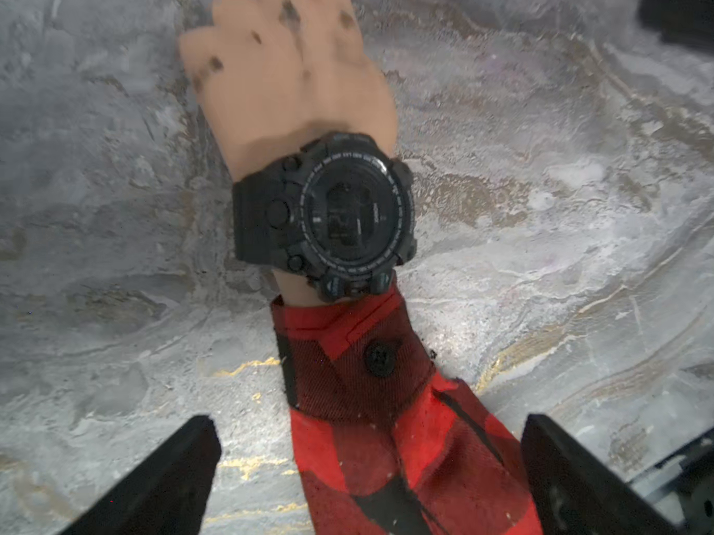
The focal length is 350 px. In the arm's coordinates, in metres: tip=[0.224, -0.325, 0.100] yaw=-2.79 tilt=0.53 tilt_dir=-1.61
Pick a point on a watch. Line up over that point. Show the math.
Watch: at (324, 209)
Where the gripper would land: (352, 393)
Offset right in the picture ≈ -0.010 m
Offset up in the picture ≈ 0.060 m
Picture right, in the arm's axes = (cos(yaw), sin(yaw)) = (cos(-2.79), sin(-2.79)) = (-0.939, -0.344)
Picture up, in the arm's axes = (-sin(yaw), cos(yaw)) = (0.344, -0.939)
Move = offset right * picture right + offset up * picture up = -0.010 * (-0.939, -0.344) + 0.060 * (0.344, -0.939) = (0.030, -0.053) m
New position = tip + move = (0.224, -0.325) + (0.030, -0.053) = (0.254, -0.378) m
Distance to move = sqrt(0.030^2 + (-0.053)^2) = 0.061 m
Lined up before the move (within 0.02 m)? 0.061 >= 0.02, so no
